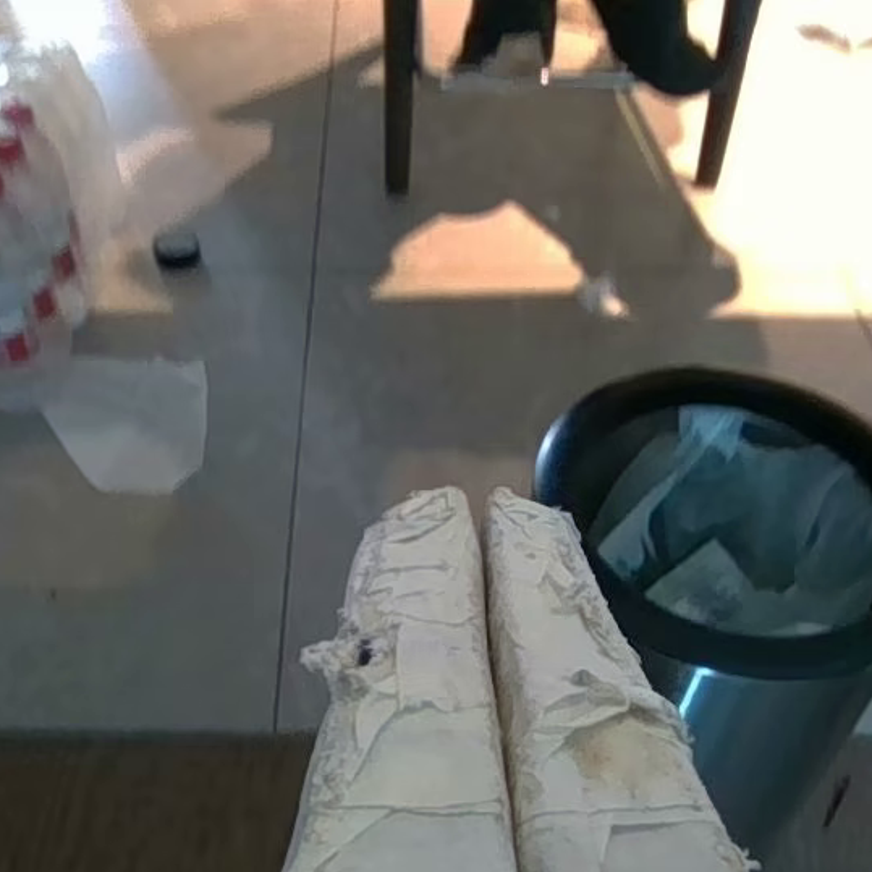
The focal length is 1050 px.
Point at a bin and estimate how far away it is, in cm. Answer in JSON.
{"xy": [764, 680], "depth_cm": 48.1}
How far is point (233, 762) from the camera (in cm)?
82.4
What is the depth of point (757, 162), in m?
1.363
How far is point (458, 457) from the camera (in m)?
1.030
